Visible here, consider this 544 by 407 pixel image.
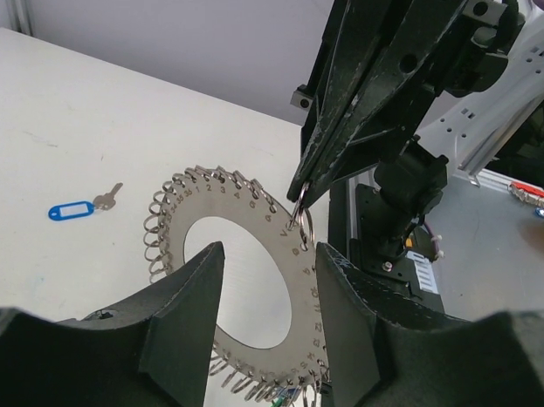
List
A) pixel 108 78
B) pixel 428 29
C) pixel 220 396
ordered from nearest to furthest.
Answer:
pixel 428 29
pixel 220 396
pixel 108 78

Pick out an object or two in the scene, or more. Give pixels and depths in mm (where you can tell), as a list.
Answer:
- blue tag (76, 207): 412 mm
- keyring (289, 277)

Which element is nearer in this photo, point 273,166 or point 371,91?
point 371,91

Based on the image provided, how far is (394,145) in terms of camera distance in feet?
0.67

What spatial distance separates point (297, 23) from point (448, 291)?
0.54m

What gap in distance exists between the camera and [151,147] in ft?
1.75

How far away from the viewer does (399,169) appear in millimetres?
442

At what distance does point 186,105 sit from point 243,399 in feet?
1.71

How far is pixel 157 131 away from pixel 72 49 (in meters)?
0.36

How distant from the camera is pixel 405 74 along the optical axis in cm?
16.0

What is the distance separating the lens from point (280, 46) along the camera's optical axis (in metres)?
0.68

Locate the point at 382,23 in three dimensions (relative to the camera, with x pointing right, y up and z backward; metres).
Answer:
(0.052, 0.085, -0.163)

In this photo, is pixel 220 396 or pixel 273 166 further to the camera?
pixel 273 166

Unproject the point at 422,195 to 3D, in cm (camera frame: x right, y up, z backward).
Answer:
(19.2, 1.0, -43.8)

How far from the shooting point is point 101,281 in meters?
0.35

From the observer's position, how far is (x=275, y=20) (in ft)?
2.14

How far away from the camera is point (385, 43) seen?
0.17 m

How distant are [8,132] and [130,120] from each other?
0.17 m
